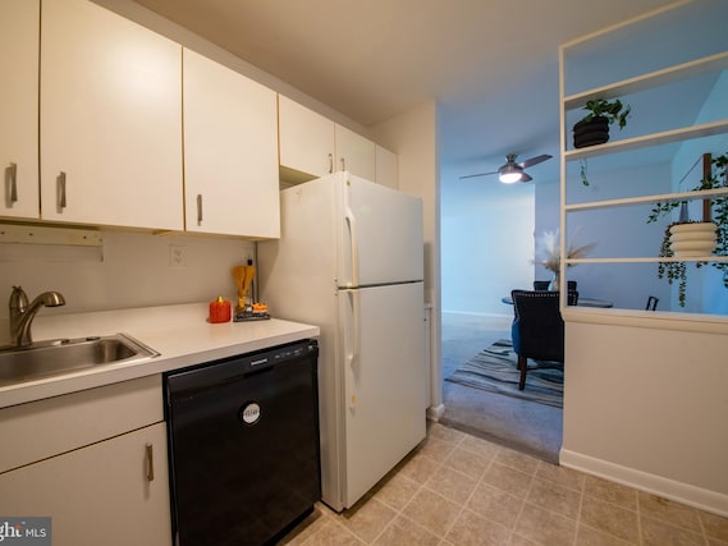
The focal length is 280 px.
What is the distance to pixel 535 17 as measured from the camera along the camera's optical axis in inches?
57.3

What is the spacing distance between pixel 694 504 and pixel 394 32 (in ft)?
9.54

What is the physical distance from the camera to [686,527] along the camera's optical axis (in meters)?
1.25

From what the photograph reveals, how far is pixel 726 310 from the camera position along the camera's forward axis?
5.98ft

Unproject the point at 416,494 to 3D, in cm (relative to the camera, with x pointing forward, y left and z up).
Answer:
(151, -29, -120)

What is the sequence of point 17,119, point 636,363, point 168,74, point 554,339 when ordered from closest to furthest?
point 17,119 → point 168,74 → point 636,363 → point 554,339

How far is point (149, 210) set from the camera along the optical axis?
3.95ft

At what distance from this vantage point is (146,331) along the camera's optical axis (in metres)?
1.42

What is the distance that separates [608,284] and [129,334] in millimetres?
5471

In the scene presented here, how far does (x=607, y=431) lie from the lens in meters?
1.56

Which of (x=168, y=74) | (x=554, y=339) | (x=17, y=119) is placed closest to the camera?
(x=17, y=119)

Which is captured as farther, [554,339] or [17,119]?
[554,339]

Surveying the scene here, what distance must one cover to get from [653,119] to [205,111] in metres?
3.62

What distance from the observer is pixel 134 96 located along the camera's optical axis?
45.5 inches

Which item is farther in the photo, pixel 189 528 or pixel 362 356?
pixel 362 356

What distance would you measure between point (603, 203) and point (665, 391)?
41.2 inches

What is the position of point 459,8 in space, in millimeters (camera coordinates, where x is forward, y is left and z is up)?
(1415, -491, 1346)

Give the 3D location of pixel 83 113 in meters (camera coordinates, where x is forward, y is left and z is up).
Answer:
(1.06, 1.02, 0.58)

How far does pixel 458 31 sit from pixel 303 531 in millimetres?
2692

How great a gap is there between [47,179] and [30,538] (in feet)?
3.55

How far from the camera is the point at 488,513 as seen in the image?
1.38m

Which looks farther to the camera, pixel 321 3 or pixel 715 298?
pixel 715 298

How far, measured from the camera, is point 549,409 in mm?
2330
